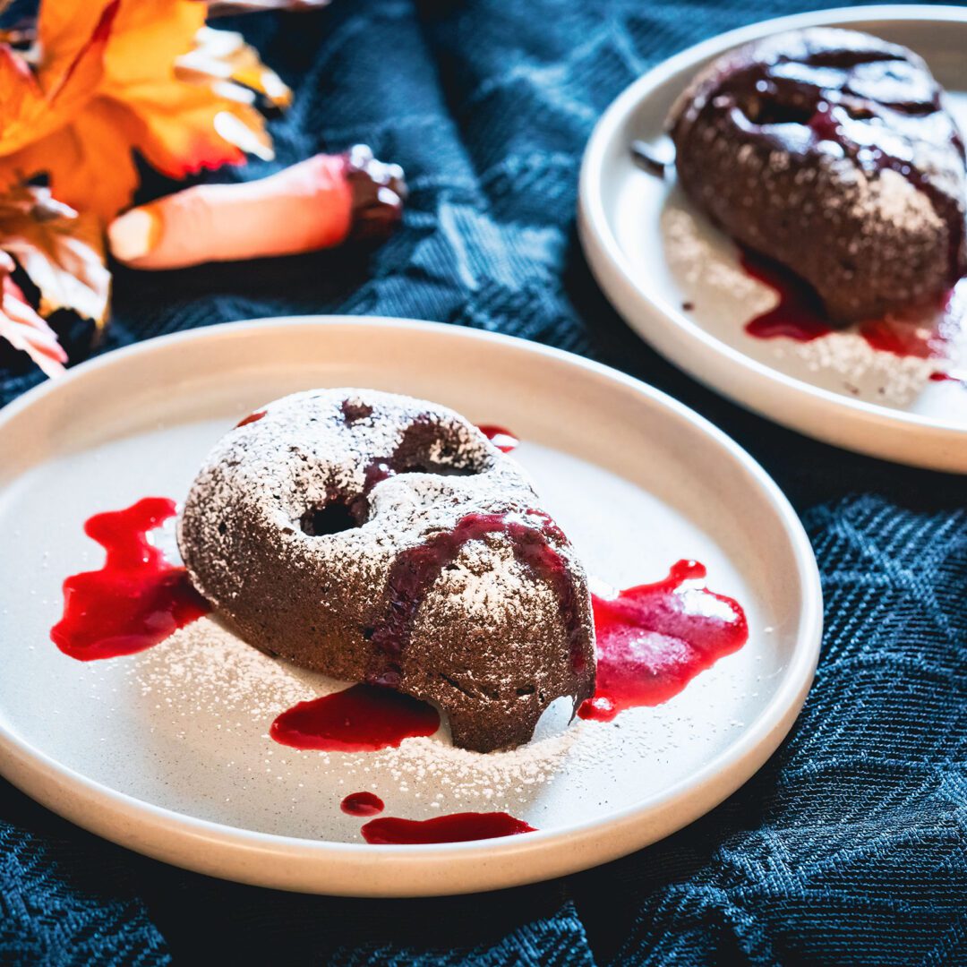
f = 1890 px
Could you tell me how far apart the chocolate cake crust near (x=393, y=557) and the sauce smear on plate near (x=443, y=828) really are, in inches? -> Approximately 2.3in.
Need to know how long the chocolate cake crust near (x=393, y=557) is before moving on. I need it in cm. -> Maybe 9.5cm.
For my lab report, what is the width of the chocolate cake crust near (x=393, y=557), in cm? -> 6.2cm, roughly.
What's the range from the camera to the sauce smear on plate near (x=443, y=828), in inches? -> It's about 15.1in away.
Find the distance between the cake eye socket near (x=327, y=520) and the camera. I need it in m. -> About 0.428m.
